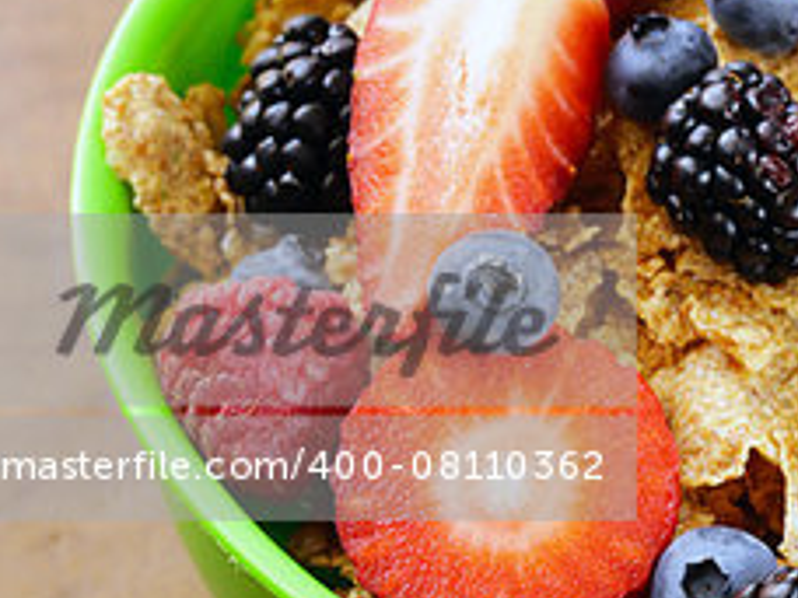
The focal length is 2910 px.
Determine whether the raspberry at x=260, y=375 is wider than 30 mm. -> no
